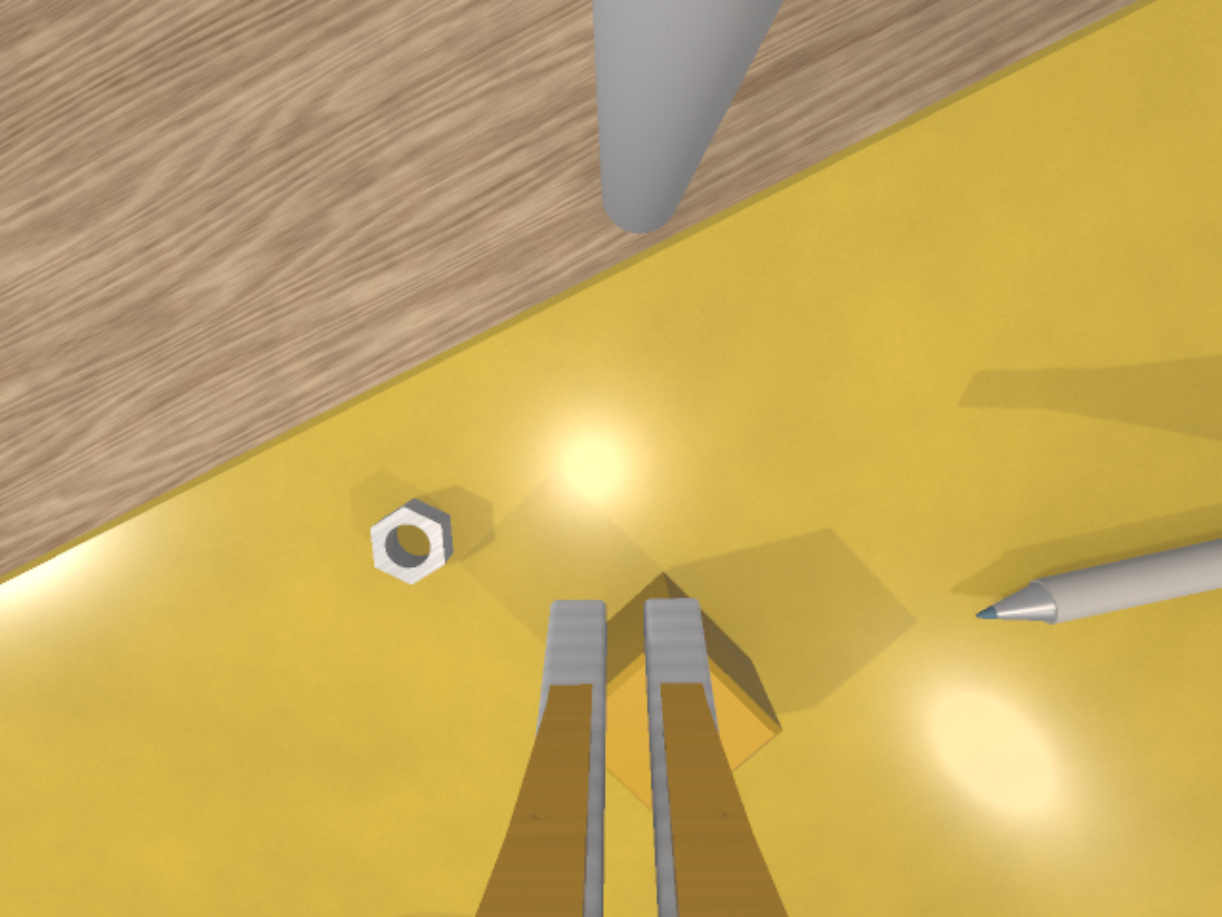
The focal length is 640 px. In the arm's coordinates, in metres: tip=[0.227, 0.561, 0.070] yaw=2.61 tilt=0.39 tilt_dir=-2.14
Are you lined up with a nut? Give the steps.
Nut: pixel (398, 554)
Spot straight below the gripper: (617, 496)
Error right in the picture ≈ -0.052 m
Error up in the picture ≈ -0.012 m
Picture right, in the arm's axes = (cos(yaw), sin(yaw)) = (cos(2.61), sin(2.61)) = (-0.862, 0.507)
Picture up, in the arm's axes = (-sin(yaw), cos(yaw)) = (-0.507, -0.862)
Move = error right × picture right + error up × picture up = -0.052 × (-0.862, 0.507) + (-0.012) × (-0.507, -0.862) = (0.051, -0.016) m
New position = tip + move = (0.227, 0.561) + (0.051, -0.016) = (0.278, 0.545) m
Length of the move = √(0.051² + (-0.016)²) = 0.053 m
Lined up (within 0.02 m)? 0.053 ≥ 0.02, so no
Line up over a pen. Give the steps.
Pen: pixel (1114, 585)
Spot straight below the gripper: (617, 496)
Error right in the picture ≈ 0.113 m
Error up in the picture ≈ -0.021 m
Picture right, in the arm's axes = (cos(yaw), sin(yaw)) = (cos(2.61), sin(2.61)) = (-0.862, 0.507)
Picture up, in the arm's axes = (-sin(yaw), cos(yaw)) = (-0.507, -0.862)
Move = error right × picture right + error up × picture up = 0.113 × (-0.862, 0.507) + (-0.021) × (-0.507, -0.862) = (-0.087, 0.075) m
New position = tip + move = (0.227, 0.561) + (-0.087, 0.075) = (0.140, 0.636) m
Length of the move = √((-0.087)² + 0.075²) = 0.115 m
Lined up before moving (within 0.02 m)? 0.115 ≥ 0.02, so no
